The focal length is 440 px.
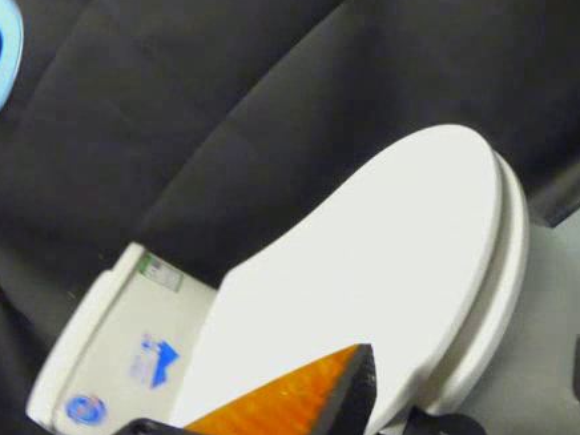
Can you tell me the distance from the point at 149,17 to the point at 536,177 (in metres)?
0.777

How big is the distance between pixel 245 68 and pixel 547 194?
23.28 inches

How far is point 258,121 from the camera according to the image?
28.62 inches

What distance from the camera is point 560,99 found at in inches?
23.41

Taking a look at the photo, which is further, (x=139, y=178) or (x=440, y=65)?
(x=139, y=178)

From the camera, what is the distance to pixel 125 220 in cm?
91.3

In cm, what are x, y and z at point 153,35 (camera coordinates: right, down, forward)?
(-27.0, -33.7, 68.4)

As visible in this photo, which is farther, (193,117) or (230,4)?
(193,117)

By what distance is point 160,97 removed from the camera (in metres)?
0.743

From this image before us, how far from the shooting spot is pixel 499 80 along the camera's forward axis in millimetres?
602

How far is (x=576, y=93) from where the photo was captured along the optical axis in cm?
58.2

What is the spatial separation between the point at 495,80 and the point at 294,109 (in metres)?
0.334

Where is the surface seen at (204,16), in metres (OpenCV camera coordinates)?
(-0.172, -0.358, 0.648)

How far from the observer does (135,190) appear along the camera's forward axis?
86.4 centimetres

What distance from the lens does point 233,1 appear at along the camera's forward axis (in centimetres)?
62.5

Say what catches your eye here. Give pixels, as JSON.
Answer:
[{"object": "white toilet lid", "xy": [374, 260]}]

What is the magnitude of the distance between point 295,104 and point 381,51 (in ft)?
0.556

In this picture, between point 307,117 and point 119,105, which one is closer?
point 307,117
